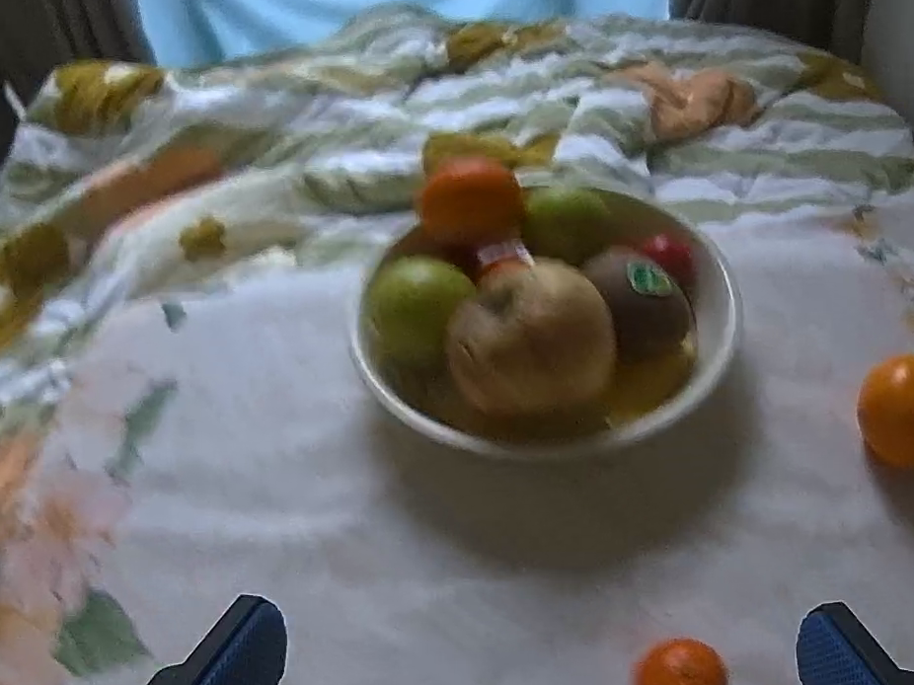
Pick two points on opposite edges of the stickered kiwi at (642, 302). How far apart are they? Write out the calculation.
Physical size ≈ 5.8 cm
Endpoints: (618, 246), (664, 353)
Apparent size = sqrt((664 - 618)^2 + (353 - 246)^2) = 116 px
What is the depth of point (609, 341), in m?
0.256
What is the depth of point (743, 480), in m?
0.273
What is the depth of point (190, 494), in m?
0.279
